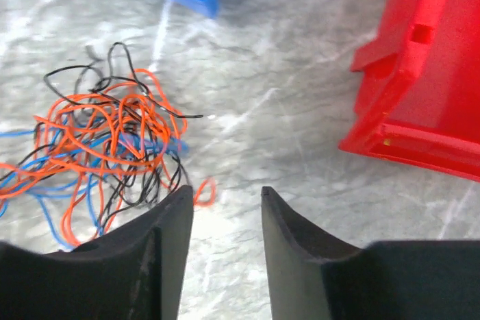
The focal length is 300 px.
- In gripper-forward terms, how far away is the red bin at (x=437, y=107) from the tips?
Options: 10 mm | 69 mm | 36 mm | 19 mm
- 69 mm
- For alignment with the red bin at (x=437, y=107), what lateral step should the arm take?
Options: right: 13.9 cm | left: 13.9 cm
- right: 13.9 cm
